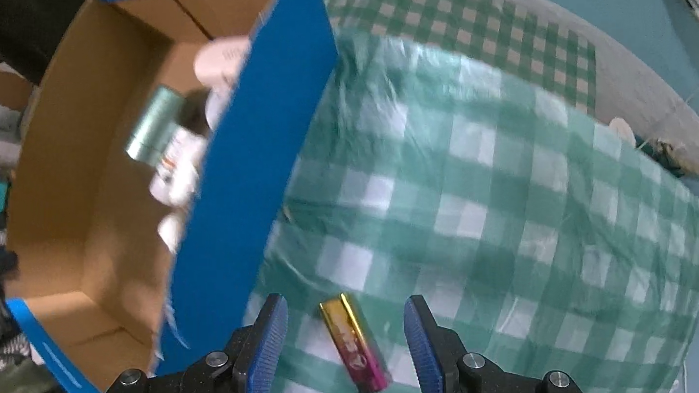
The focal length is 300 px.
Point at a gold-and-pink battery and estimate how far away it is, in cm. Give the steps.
Position in the image: (354, 343)
Edge pixels: (338, 352), (372, 337)
Size in the image = √((372 − 338)² + (352 − 337)²) = 37 px
True size ≈ 2.6 cm
Depth = focal length × true size ÷ size in the image = 300 × 2.6 ÷ 37 = 21.1 cm
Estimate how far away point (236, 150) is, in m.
0.127
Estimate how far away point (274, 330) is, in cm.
10.0
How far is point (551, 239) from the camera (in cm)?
19.2
